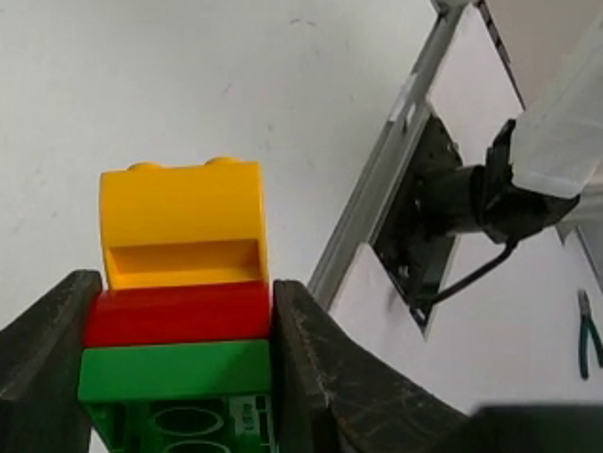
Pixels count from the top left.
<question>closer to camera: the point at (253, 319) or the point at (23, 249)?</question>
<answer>the point at (253, 319)</answer>
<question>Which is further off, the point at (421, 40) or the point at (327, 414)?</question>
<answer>the point at (421, 40)</answer>
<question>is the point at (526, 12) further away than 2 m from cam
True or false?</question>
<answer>false</answer>
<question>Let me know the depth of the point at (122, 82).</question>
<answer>0.452 m</answer>
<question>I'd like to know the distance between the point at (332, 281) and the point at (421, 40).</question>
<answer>0.314 m</answer>
